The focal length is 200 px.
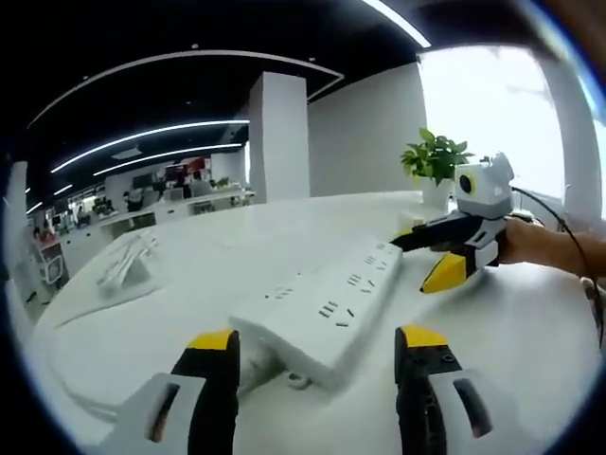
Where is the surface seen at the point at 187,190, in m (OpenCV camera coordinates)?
(-1.972, -0.753, 2.647)

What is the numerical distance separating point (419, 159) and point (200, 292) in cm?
98.9

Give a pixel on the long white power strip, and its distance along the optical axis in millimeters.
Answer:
(327, 308), 130 millimeters

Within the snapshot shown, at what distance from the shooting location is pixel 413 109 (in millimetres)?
1891

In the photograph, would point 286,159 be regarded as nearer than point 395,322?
No

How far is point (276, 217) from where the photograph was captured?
609mm

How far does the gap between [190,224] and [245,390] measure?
0.653m

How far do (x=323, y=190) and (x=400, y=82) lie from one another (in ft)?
7.754

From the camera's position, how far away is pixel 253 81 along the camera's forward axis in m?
2.649

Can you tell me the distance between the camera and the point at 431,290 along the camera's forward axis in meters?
0.147

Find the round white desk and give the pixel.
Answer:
(530, 332)

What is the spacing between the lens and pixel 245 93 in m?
3.028

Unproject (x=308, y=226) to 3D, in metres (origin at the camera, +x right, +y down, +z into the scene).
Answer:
(-0.010, -0.029, 0.485)

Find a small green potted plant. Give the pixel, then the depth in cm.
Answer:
[436, 161], 69.3 cm

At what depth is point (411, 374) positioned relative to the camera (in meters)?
0.061

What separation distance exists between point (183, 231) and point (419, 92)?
2757 mm

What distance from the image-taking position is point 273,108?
2.458 m

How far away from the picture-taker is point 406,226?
1.227 ft

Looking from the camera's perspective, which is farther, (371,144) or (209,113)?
(209,113)

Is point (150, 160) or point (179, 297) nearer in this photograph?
point (179, 297)
